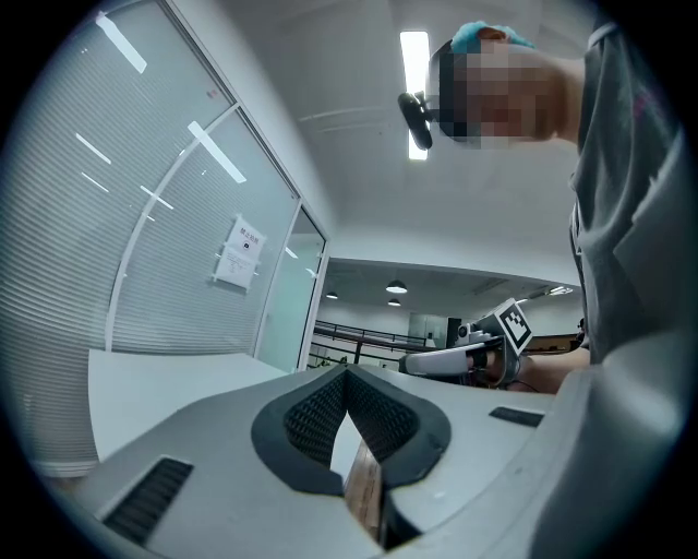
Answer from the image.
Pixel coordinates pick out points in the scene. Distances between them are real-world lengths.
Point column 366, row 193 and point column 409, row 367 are 3.25 m apart.
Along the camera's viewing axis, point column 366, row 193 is 2.92 m out.
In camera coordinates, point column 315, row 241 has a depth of 2.30 m.
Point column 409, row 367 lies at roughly 0.18 m from the camera.
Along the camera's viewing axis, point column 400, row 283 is 3.86 m out.
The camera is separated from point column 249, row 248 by 1.13 m.
